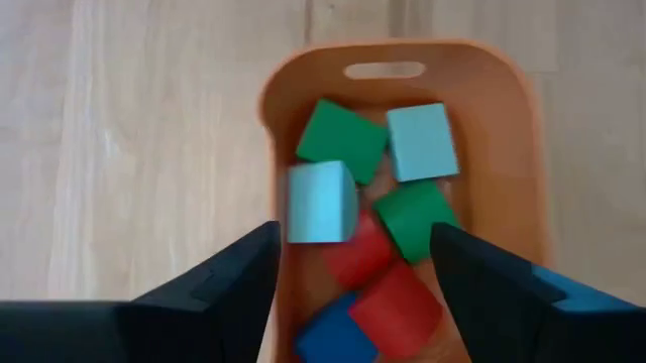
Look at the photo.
Once the picture is rotated 180 degrees, which would have the larger top-origin y pixel value, the red block at (396, 313) or the light blue block at (425, 159)? Return JSON.
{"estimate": "the light blue block"}
Measuring distance in pixels from the image's bottom edge, which of the red block at (396, 313) or the light blue block at (425, 159) is closer? Return JSON.
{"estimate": "the red block"}
Should the operator aim the camera further right or left to frame the orange bowl at (471, 80) in the middle? Return JSON.
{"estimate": "right"}
